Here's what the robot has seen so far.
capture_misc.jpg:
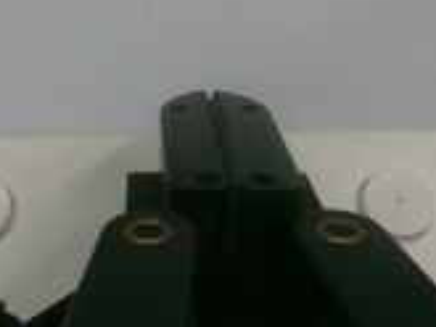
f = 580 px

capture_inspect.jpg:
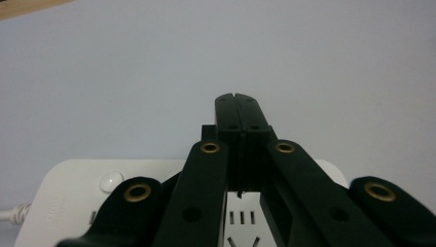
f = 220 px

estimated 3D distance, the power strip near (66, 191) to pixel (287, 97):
21 centimetres
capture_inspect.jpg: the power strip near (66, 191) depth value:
14 centimetres
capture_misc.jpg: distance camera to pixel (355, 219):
8 centimetres
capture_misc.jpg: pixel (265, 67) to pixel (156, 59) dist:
3 centimetres
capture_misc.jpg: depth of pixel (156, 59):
17 centimetres
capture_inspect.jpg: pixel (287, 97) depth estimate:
23 centimetres
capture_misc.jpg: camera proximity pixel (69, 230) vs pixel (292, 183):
pixel (292, 183)
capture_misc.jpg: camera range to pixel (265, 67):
17 centimetres
